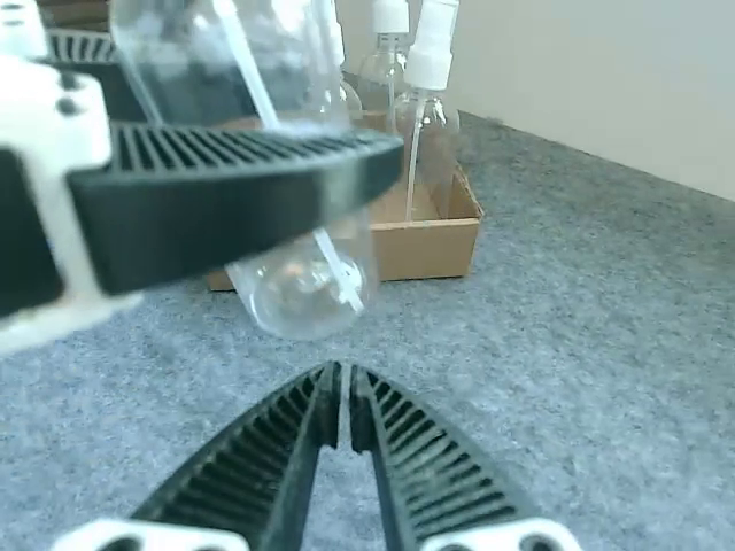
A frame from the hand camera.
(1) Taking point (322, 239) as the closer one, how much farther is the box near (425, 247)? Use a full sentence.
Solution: From the camera, the box near (425, 247) is more distant than point (322, 239) by 16.6 centimeters.
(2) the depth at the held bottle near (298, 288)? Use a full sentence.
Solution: The depth at the held bottle near (298, 288) is 13.3 centimeters.
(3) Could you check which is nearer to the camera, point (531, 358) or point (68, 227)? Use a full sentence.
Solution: Of point (531, 358) and point (68, 227), nearest the camera position is point (68, 227).
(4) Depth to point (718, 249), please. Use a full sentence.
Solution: Measured from the camera, point (718, 249) is 34.8 centimeters away.
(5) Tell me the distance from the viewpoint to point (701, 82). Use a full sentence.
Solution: The distance from the camera to point (701, 82) comes out to 37.4 centimeters.
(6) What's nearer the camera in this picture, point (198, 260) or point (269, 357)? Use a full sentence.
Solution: Of point (198, 260) and point (269, 357), nearest the camera position is point (198, 260).
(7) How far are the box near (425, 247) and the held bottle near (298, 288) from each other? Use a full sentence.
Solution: The 3D distance between the box near (425, 247) and the held bottle near (298, 288) comes to 16.4 centimeters.
